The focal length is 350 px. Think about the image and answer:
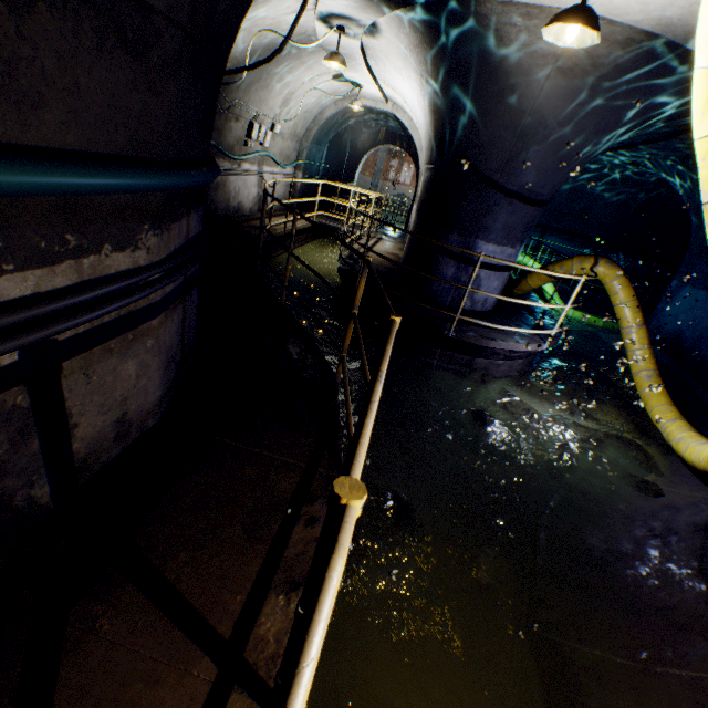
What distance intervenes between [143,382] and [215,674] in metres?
1.57

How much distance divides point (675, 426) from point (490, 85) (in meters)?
5.76

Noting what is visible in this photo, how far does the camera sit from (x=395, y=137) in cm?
1727

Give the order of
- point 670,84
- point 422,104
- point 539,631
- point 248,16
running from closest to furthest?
point 539,631, point 670,84, point 248,16, point 422,104

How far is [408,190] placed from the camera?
31734mm

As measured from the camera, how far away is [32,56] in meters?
1.10

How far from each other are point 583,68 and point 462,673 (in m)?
6.31

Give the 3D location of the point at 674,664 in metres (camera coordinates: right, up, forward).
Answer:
(2.34, -2.27, 2.59)

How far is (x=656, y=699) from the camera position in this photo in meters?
2.43

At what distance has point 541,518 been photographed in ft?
12.4

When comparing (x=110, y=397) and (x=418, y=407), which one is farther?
(x=418, y=407)

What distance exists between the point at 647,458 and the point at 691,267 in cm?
670

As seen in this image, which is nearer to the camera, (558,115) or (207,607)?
(207,607)

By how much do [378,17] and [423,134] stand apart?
2.28m

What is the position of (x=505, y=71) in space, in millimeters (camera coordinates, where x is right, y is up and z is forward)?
(1970, 3687, 4617)

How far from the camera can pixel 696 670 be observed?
99.5 inches

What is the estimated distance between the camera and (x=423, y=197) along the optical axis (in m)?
6.95

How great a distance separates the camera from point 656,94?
4.59 meters

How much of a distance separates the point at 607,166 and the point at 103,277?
14.2 meters

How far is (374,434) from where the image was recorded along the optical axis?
4.53m

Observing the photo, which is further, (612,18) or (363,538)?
(612,18)

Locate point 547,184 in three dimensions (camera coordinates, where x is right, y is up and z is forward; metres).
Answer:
(3.22, 2.83, 5.91)

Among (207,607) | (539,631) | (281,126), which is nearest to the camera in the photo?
(207,607)
